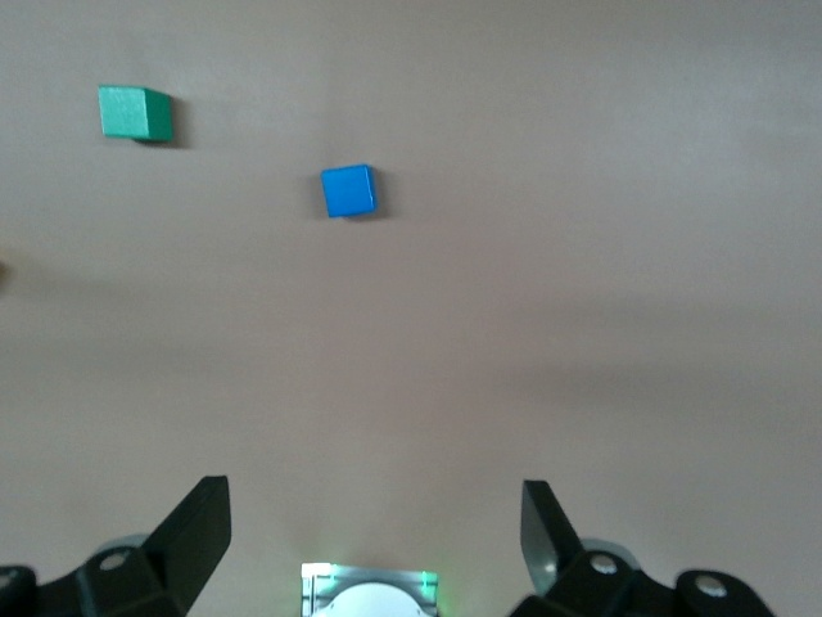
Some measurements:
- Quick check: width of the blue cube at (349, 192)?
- 5.2 cm.
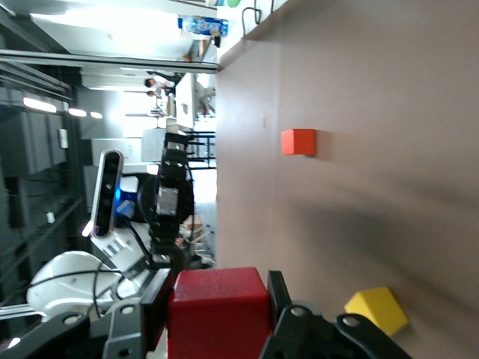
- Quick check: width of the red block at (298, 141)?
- 4.8 cm.
